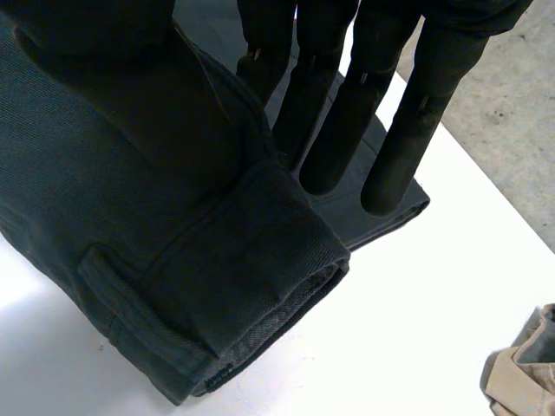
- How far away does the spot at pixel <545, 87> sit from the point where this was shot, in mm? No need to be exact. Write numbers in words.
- five hundred twenty millimetres
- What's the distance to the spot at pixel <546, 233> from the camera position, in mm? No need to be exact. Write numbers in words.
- five hundred sixty-one millimetres
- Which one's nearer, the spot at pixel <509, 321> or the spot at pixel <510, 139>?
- the spot at pixel <509, 321>
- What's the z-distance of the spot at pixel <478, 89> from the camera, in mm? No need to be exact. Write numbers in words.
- five hundred seventy-eight millimetres
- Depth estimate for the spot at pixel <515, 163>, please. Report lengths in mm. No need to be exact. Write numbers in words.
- five hundred sixty-seven millimetres
